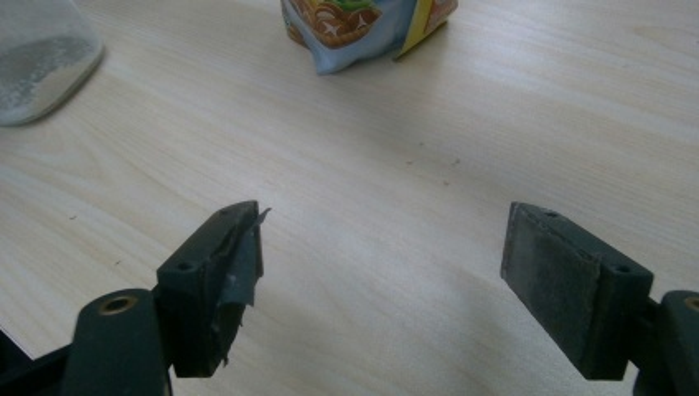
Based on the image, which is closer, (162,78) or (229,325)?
(229,325)

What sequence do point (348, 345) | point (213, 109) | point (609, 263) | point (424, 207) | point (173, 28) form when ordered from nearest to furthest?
point (609, 263) < point (348, 345) < point (424, 207) < point (213, 109) < point (173, 28)

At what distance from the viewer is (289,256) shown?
13.4cm

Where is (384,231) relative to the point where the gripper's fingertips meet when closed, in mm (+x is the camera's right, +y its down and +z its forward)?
(5, 6, 23)

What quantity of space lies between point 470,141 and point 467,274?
5.9 centimetres

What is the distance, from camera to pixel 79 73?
191 millimetres

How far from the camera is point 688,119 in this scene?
0.485 feet

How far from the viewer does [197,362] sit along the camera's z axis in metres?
0.07

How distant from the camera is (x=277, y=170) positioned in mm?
153

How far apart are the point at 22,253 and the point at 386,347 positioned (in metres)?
0.15

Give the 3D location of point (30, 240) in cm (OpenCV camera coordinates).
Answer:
(-13.2, 1.8, 14.8)

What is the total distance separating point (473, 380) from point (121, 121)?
190 millimetres

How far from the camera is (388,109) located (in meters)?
0.17

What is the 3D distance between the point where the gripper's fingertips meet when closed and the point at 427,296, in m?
0.03

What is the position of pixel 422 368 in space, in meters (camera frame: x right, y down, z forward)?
(0.023, 0.054, 0.112)

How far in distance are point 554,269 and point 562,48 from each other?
14.5cm

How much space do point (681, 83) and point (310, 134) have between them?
0.542 feet

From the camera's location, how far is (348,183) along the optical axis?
14.7 centimetres

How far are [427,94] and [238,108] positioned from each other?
9.1 centimetres

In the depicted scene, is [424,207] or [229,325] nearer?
[229,325]

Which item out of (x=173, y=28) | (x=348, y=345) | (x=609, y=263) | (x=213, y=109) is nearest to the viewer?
(x=609, y=263)

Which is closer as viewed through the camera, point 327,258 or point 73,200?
point 327,258

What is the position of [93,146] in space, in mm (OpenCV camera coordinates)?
(-122, -25, 170)

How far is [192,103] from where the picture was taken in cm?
17.8

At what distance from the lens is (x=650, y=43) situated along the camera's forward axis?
17.0 centimetres

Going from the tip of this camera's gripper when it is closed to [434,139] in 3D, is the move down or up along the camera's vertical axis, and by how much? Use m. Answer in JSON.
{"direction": "up", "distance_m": 0.032}

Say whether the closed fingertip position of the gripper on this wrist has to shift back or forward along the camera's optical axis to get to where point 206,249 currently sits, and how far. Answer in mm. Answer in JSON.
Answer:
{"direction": "back", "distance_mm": 43}
